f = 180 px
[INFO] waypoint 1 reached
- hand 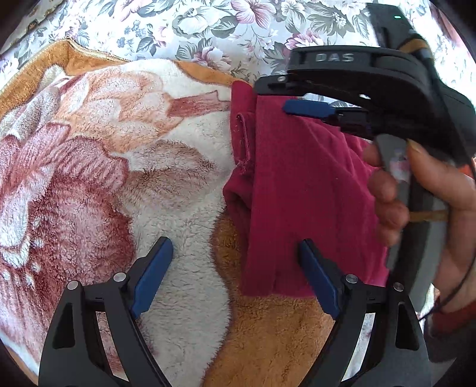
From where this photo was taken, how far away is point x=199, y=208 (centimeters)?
13 cm.

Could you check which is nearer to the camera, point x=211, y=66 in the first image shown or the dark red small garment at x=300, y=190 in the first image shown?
The dark red small garment at x=300, y=190 in the first image shown.

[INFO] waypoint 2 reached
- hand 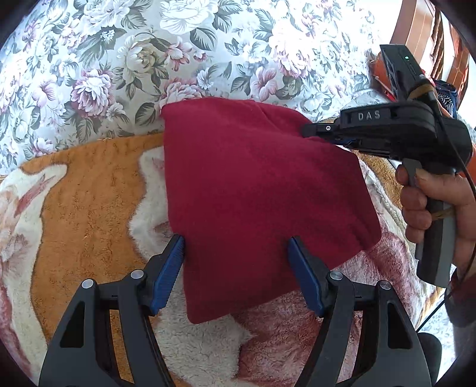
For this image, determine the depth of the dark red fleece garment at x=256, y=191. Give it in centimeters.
14 cm.

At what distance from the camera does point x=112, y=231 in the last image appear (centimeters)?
15 cm.

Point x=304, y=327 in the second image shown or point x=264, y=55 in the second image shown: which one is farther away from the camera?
Point x=264, y=55 in the second image shown.

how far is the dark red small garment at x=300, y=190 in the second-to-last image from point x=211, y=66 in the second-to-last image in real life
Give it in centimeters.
23 cm.

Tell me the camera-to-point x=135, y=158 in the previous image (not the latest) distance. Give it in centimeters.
13 cm.

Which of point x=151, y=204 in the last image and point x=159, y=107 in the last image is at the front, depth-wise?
Point x=151, y=204 in the last image.

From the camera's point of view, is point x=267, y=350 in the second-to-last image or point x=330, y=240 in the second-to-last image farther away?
Point x=330, y=240 in the second-to-last image.

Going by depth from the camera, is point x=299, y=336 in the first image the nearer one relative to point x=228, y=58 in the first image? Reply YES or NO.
YES.

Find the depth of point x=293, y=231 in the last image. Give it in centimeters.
13 cm.

